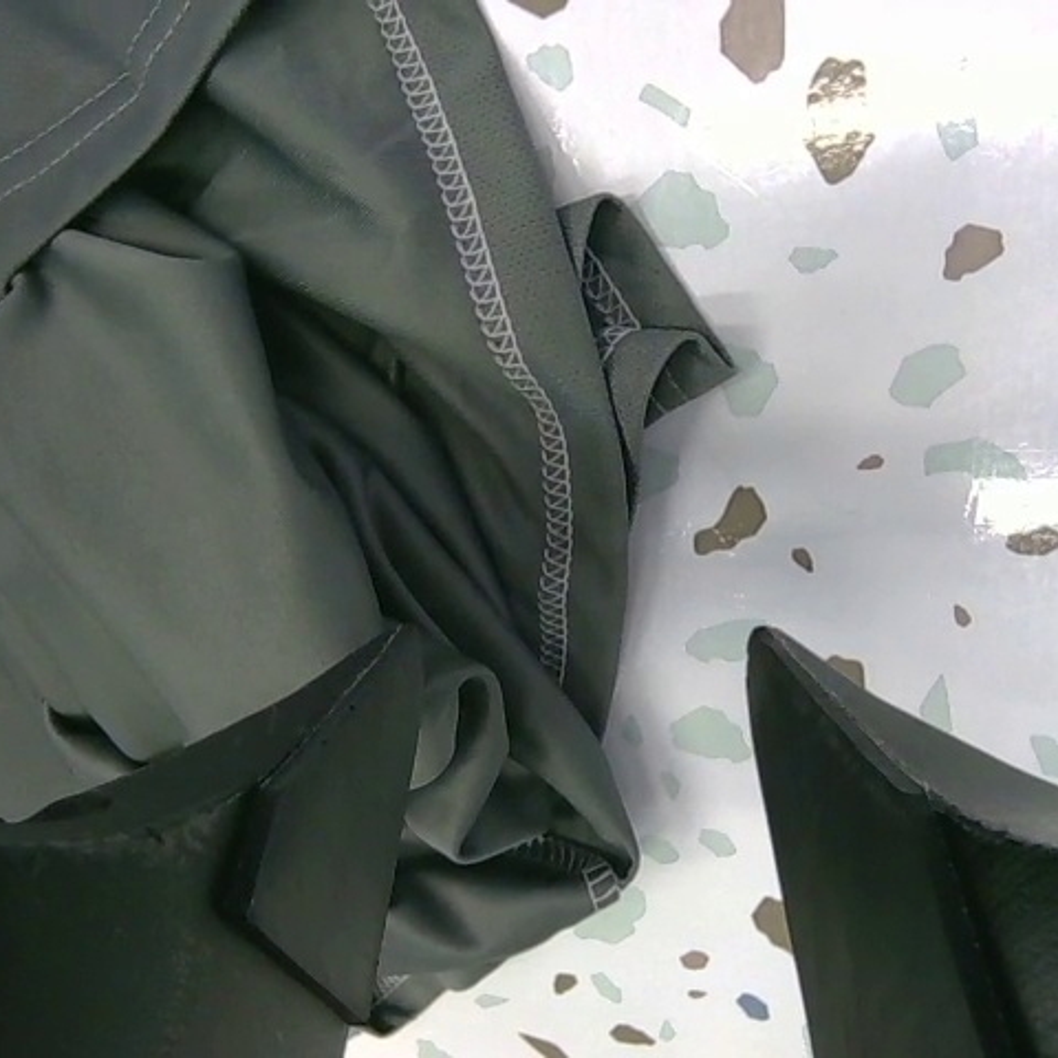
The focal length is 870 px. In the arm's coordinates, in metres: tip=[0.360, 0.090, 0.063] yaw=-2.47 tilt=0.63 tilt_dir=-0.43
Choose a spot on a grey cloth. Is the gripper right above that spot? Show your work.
Grey cloth: at (300, 386)
Spot straight below the gripper: (658, 550)
Gap right in the image ~ -0.070 m
Gap up in the image ~ 0.038 m
Image right, in the arm's axes = (cos(yaw), sin(yaw)) = (cos(-2.47), sin(-2.47)) = (-0.783, -0.622)
Image up, in the arm's axes = (-sin(yaw), cos(yaw)) = (0.622, -0.783)
Move = gap right * image right + gap up * image up = -0.070 * (-0.783, -0.622) + 0.038 * (0.622, -0.783) = (0.078, 0.014) m
Target = tip + move = (0.360, 0.090) + (0.078, 0.014) = (0.438, 0.104) m
Distance to move = sqrt(0.078**2 + 0.014**2) = 0.079 m
Lined up (within 0.02 m)? 0.079 >= 0.02, so no
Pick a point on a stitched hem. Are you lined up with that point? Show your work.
Stitched hem: at (413, 76)
Spot straight below the gripper: (658, 550)
Gap right in the image ~ -0.048 m
Gap up in the image ~ 0.097 m
Image right, in the arm's axes = (cos(yaw), sin(yaw)) = (cos(-2.47), sin(-2.47)) = (-0.783, -0.622)
Image up, in the arm's axes = (-sin(yaw), cos(yaw)) = (0.622, -0.783)
Move = gap right * image right + gap up * image up = -0.048 * (-0.783, -0.622) + 0.097 * (0.622, -0.783) = (0.098, -0.046) m
Target = tip + move = (0.360, 0.090) + (0.098, -0.046) = (0.458, 0.044) m
Distance to move = sqrt(0.098**2 + (-0.046)**2) = 0.108 m
Lined up (within 0.02 m)? 0.108 >= 0.02, so no
